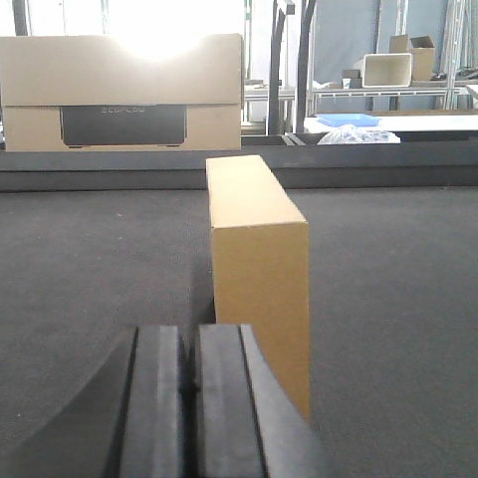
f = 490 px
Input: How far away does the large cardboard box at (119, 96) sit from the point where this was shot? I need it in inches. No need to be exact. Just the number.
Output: 37
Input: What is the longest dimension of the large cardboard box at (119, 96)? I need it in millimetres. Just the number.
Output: 479
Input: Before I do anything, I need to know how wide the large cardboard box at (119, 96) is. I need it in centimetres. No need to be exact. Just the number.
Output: 21
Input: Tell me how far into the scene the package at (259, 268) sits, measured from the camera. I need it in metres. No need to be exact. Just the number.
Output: 0.28
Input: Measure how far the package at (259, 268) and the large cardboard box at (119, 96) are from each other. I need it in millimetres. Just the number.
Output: 731
